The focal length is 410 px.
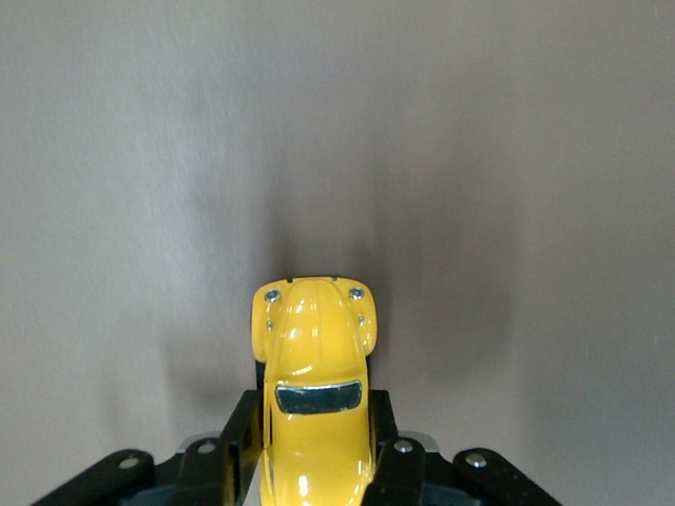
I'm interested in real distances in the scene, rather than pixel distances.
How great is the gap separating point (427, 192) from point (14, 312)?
0.165m

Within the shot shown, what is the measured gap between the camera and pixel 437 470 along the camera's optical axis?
0.367ft

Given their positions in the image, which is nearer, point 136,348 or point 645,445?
point 136,348

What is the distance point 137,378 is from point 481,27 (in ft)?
0.641

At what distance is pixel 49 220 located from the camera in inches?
5.87

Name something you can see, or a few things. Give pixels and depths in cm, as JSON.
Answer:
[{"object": "car", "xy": [314, 380], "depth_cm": 14.2}]

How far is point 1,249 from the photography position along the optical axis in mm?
148

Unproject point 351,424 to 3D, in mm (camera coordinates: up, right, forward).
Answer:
(-58, 4, 141)

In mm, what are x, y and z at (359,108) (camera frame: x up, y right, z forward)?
(58, 7, 159)

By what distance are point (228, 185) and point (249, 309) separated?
0.049 meters

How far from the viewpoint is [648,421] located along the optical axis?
0.637ft

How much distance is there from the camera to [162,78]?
0.487 ft

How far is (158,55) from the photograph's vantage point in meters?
0.148

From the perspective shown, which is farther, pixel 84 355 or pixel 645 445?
pixel 645 445

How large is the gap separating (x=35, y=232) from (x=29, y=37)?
68 millimetres

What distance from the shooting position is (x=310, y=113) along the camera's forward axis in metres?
0.156

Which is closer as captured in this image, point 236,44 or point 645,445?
point 236,44

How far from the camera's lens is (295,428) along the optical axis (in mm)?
138
